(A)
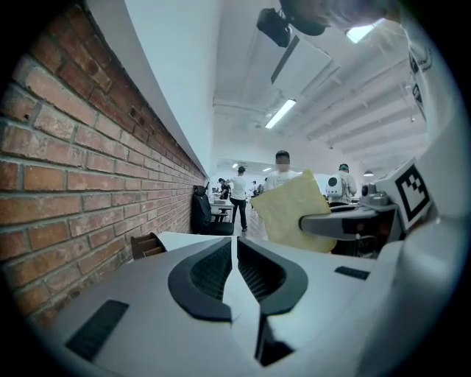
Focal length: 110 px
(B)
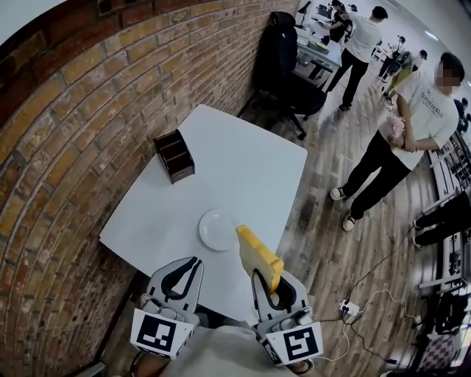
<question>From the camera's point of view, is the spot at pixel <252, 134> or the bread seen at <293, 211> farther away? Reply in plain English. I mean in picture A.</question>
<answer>That would be the spot at pixel <252, 134>.</answer>
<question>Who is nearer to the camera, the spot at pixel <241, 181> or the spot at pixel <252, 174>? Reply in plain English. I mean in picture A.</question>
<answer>The spot at pixel <241, 181>, I think.</answer>
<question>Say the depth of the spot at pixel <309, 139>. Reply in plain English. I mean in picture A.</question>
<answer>12.7 feet.</answer>
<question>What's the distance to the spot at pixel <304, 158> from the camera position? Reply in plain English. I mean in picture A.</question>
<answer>Its depth is about 13.0 feet.</answer>
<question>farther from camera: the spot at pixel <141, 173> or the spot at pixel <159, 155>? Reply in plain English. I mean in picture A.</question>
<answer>The spot at pixel <159, 155>, it's more distant.</answer>
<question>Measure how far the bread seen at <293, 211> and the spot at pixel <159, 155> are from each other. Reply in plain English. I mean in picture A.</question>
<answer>Best guess: 2.4 feet.</answer>
